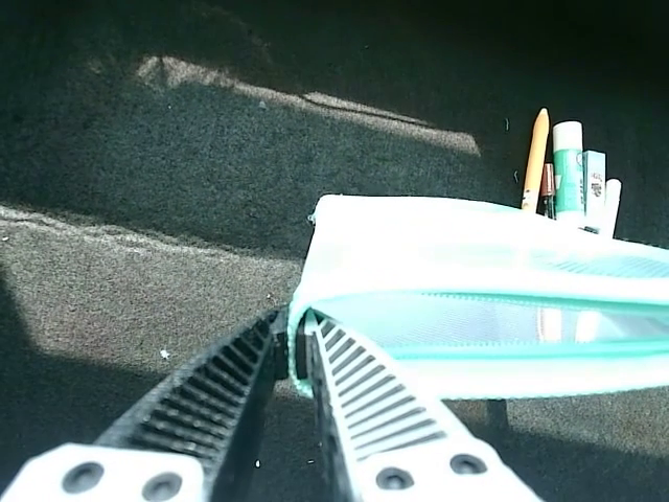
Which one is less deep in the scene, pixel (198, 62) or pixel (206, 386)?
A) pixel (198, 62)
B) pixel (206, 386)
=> B
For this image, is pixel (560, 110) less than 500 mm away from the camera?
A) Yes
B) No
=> A
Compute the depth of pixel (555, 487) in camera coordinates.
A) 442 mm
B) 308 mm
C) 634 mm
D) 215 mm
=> B
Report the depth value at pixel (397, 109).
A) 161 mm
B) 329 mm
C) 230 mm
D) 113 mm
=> B
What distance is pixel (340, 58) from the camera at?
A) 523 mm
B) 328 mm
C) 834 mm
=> B
